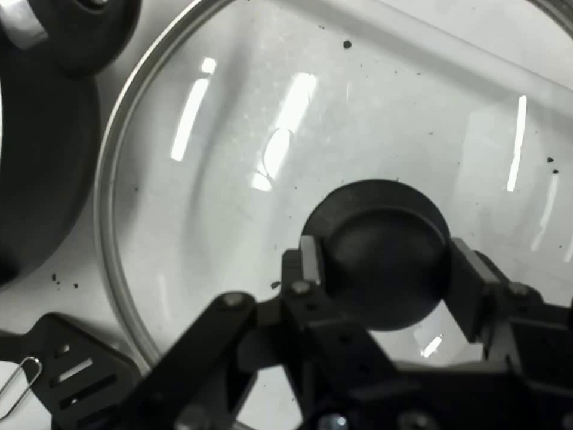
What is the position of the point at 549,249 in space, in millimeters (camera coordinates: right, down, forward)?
(155, 21, 255)

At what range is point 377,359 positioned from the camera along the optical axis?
0.09 metres

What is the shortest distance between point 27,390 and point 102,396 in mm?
69

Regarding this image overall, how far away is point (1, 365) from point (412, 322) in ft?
1.02

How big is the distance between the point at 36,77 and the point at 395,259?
0.571 ft

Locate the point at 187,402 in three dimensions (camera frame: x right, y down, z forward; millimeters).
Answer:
(-19, 37, 86)

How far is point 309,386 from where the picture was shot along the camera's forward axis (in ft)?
0.36

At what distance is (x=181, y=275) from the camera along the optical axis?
29.2 cm

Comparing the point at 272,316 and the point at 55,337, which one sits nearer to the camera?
the point at 272,316

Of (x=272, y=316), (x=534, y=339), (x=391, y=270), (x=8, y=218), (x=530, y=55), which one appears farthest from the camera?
(x=530, y=55)

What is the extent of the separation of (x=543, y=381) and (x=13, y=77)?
0.21 metres

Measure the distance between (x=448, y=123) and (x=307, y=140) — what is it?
0.275 ft

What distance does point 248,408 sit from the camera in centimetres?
29.0

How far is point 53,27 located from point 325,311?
146 mm

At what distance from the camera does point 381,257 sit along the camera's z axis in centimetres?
15.1

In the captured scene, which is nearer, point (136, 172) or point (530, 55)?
point (530, 55)

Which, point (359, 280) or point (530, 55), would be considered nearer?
point (359, 280)

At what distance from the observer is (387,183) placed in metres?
0.17

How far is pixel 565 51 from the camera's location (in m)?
0.24

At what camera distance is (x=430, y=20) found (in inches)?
9.84

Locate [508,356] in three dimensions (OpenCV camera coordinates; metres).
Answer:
(0.049, 0.031, 0.095)

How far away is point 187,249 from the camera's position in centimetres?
28.9

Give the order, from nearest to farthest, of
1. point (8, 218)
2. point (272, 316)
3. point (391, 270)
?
point (272, 316) → point (391, 270) → point (8, 218)
